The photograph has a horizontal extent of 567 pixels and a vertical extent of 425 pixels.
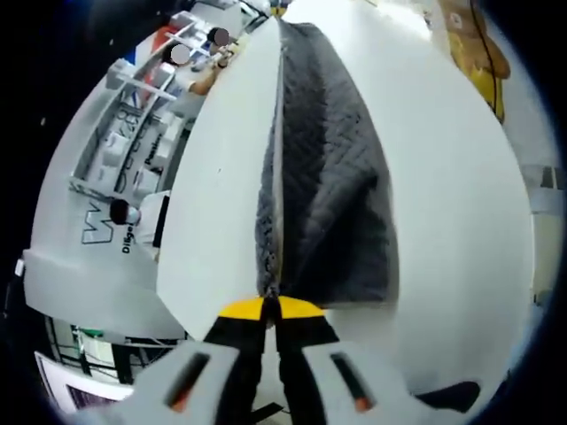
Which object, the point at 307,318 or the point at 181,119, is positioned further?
the point at 181,119

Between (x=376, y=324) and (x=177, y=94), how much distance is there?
10.059 ft

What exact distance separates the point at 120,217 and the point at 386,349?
1.738 m

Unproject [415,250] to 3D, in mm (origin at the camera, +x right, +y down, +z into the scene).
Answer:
(136, 38, 148)

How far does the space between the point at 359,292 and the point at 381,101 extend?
258 mm

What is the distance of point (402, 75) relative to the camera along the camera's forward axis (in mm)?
184

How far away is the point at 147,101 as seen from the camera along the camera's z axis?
6.335 feet

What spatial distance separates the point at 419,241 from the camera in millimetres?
147

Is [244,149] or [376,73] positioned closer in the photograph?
[376,73]

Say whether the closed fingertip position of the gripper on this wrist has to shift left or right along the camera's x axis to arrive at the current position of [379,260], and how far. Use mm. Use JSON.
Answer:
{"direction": "right", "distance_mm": 101}

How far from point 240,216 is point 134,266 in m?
2.274

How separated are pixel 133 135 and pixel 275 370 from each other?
2.412 metres

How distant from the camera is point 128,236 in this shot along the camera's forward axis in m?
1.730

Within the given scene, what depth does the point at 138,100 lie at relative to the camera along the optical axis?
73.74 inches

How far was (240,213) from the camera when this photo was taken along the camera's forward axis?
367mm

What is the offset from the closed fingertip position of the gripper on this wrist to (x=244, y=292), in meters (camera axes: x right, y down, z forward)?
(-0.057, 0.088, 0.175)

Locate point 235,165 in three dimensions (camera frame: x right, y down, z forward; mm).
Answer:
(-108, -116, 438)

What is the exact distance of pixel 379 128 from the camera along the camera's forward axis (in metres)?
0.201

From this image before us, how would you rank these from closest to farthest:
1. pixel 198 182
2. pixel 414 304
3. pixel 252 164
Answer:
pixel 414 304
pixel 252 164
pixel 198 182

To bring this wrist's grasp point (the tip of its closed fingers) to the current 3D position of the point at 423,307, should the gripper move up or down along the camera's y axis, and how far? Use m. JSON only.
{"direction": "down", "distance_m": 0.043}

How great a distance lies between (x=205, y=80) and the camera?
1390 mm

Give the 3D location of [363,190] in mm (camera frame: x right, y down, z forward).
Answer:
(89, -23, 182)

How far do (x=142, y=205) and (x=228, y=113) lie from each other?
49.57 inches

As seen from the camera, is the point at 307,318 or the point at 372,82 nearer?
the point at 307,318

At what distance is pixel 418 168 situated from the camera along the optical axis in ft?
0.529

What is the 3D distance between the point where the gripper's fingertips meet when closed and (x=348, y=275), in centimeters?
8.3

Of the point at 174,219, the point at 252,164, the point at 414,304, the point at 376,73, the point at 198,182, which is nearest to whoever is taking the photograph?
the point at 414,304
